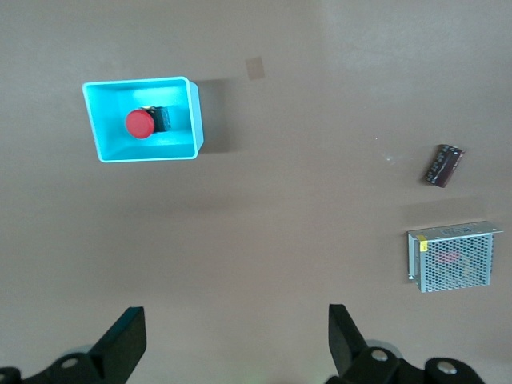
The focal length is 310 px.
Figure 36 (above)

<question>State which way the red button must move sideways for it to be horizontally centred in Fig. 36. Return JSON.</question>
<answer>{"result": "right"}</answer>
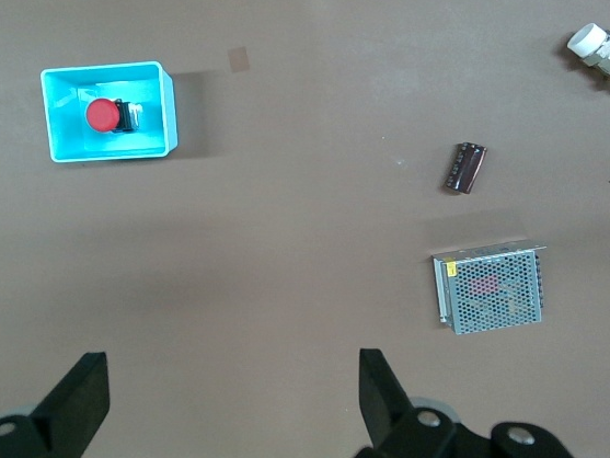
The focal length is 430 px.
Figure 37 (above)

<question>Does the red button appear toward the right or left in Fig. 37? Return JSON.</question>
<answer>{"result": "left"}</answer>
